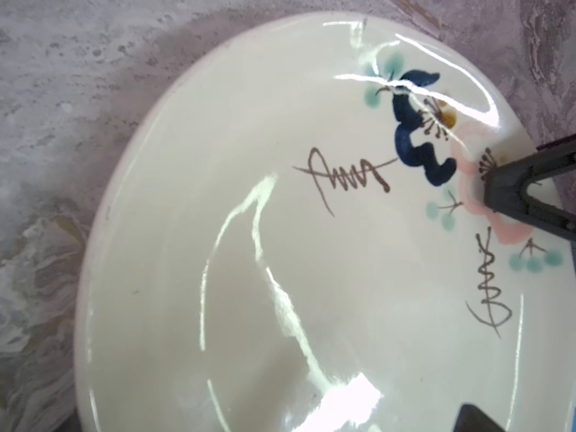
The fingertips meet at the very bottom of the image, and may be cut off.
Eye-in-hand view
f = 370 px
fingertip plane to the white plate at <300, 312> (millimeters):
40
